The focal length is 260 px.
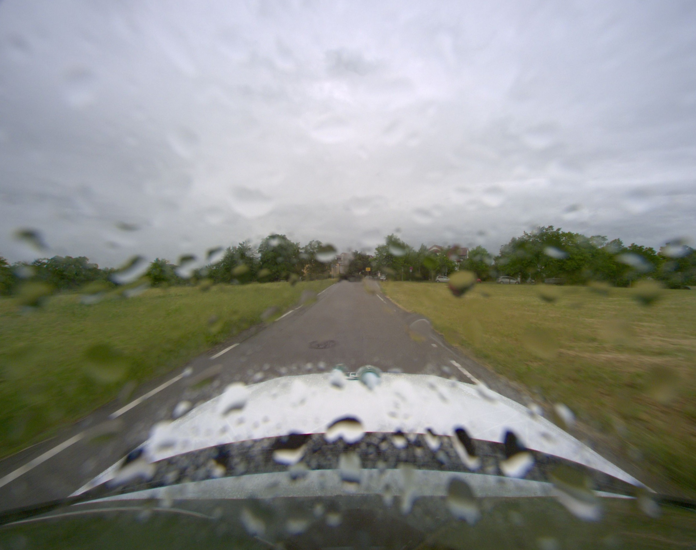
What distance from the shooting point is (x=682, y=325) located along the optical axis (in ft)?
23.1

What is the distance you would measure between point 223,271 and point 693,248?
82.2 m

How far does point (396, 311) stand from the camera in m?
11.2

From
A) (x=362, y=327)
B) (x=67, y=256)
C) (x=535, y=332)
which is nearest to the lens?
(x=535, y=332)

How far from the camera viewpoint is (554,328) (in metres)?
6.47

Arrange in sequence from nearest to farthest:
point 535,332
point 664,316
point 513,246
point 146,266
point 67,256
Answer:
point 535,332 → point 664,316 → point 67,256 → point 146,266 → point 513,246

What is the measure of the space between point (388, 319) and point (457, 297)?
8.51m

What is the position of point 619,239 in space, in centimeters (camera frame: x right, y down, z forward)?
(5975, -742, 5828)

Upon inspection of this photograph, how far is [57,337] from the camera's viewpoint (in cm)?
559

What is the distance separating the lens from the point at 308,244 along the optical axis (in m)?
60.5

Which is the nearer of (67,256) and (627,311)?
(627,311)

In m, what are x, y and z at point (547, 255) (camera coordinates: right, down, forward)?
(34.47, -3.09, 46.00)

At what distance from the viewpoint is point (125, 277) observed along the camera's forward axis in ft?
178

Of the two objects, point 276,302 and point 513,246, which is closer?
point 276,302

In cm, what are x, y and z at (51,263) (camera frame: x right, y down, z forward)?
(-5089, -164, 4403)

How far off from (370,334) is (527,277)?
6811 centimetres

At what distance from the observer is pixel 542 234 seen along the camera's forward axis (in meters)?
46.2

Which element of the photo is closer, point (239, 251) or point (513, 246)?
point (239, 251)

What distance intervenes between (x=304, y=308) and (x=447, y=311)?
672cm

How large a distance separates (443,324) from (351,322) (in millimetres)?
2828

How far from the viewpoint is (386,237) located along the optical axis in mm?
53053

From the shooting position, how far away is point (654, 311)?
10.2m

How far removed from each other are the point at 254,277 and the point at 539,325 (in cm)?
5364
